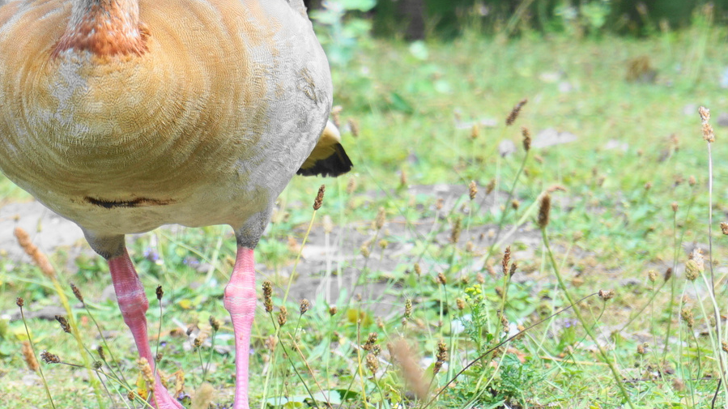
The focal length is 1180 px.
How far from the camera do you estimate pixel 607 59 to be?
9.46 meters

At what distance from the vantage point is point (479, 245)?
465 centimetres

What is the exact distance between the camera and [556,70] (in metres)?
8.92

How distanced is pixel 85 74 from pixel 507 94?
5.72 meters

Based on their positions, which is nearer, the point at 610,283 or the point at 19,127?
the point at 19,127

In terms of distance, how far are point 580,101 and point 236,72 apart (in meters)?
5.20

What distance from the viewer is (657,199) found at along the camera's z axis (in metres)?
5.13

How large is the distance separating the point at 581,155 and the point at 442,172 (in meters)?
0.80

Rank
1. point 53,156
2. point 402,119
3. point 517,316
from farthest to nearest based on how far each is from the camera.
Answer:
1. point 402,119
2. point 517,316
3. point 53,156

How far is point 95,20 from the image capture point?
2442 mm

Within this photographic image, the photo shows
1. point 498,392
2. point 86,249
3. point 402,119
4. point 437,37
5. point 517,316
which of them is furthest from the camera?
point 437,37

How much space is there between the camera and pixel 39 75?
8.17 ft

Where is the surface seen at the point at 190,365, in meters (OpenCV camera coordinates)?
(-0.55, 0.51, 3.73)

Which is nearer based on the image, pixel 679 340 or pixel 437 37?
pixel 679 340

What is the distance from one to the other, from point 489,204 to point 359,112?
2154 millimetres

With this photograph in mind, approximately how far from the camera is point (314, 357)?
3.53 meters

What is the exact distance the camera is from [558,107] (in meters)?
7.46

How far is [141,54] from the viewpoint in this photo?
248 cm

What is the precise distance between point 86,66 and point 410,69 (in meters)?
6.41

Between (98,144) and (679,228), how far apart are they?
2770mm

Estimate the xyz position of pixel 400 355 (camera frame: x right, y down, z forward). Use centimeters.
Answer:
(7, 28, 228)

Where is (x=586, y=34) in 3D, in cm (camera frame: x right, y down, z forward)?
(208, -161, 1145)

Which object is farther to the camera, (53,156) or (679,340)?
(679,340)
